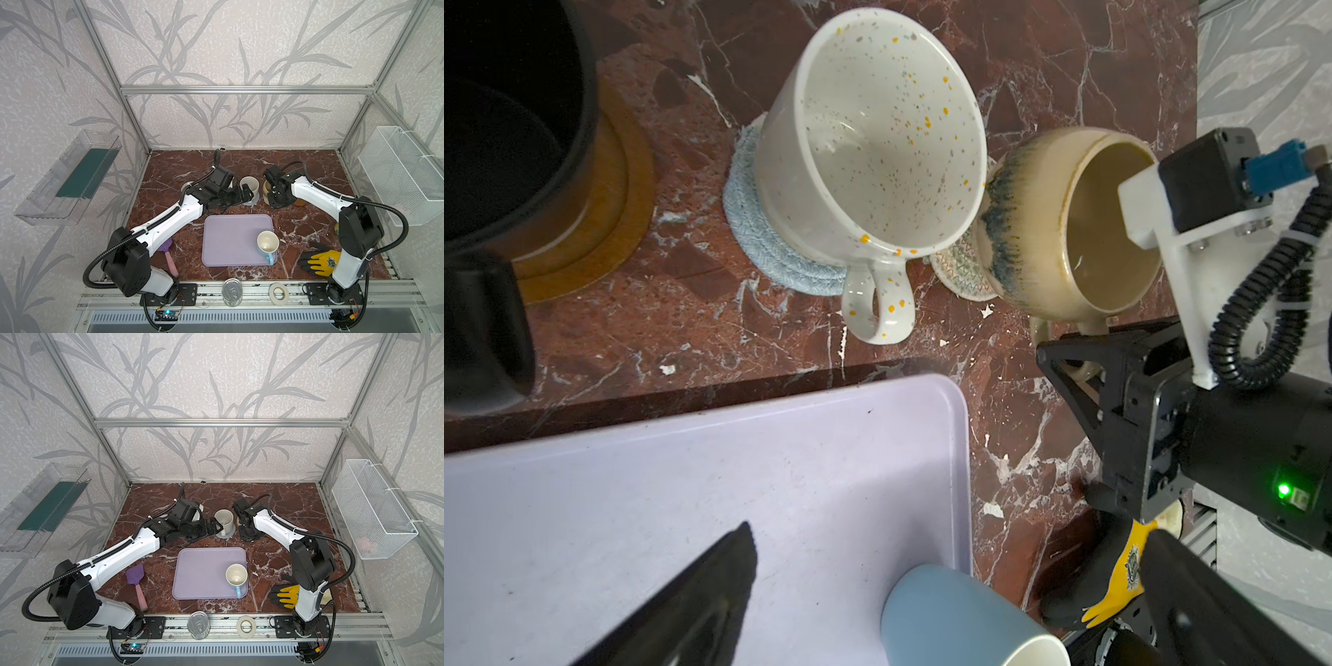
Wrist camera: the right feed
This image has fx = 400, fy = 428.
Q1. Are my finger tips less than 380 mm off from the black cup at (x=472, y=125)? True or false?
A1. true

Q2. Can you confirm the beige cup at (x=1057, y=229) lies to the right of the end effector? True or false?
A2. true

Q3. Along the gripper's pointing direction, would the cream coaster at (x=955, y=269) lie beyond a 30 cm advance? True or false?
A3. false

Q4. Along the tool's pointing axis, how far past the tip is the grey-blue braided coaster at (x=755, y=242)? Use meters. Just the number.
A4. 0.153

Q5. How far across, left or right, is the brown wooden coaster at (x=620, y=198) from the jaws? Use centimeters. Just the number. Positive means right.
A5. -14.5

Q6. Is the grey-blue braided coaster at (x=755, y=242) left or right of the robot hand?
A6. left

